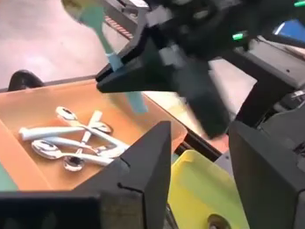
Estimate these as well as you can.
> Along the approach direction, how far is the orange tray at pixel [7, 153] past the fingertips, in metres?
Close to 0.196 m.
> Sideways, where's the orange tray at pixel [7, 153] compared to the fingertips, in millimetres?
Looks like 215 mm left.
